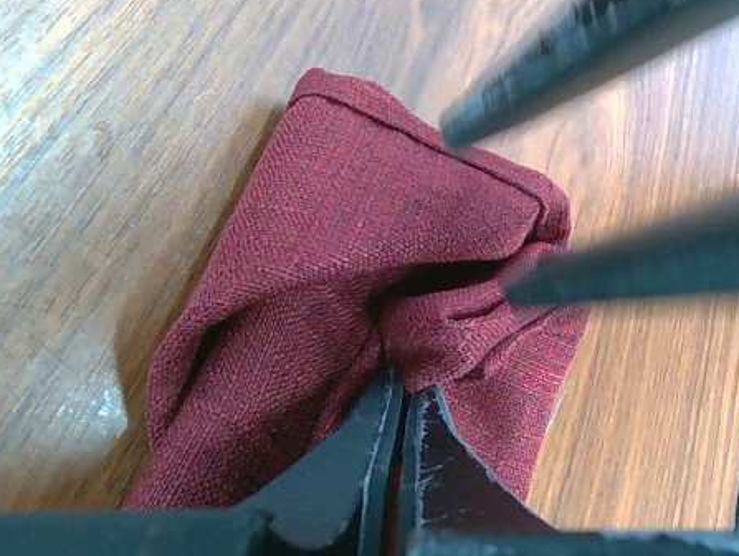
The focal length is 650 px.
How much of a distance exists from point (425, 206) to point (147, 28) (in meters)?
0.067

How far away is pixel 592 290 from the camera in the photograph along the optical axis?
84 mm

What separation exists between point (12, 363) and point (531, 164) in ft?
0.528

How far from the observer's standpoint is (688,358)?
0.269 meters

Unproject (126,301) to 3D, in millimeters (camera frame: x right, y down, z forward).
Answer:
(-46, 5, 127)

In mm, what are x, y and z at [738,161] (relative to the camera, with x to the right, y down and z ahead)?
(204, -65, 336)

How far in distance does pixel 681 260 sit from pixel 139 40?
11.4 centimetres

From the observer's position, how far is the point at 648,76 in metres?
0.280

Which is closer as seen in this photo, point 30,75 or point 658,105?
point 30,75

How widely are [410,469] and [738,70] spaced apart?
37.0 cm

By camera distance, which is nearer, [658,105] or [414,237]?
[414,237]

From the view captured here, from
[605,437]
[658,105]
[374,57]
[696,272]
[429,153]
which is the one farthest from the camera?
[658,105]

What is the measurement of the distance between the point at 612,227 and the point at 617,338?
4.2 cm

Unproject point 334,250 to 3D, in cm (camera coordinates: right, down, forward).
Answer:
(-0.7, -0.5, 12.8)

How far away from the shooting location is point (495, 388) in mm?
154

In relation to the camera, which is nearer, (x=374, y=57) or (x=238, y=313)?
(x=238, y=313)

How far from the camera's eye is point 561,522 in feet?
0.657

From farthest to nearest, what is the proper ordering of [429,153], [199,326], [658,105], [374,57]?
[658,105], [374,57], [429,153], [199,326]

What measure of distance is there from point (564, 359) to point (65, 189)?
12.0 centimetres

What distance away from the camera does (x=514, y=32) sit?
8.59 inches

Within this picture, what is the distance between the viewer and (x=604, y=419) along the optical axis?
22.3cm

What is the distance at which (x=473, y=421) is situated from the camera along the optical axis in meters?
0.154

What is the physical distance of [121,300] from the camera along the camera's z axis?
0.127 m
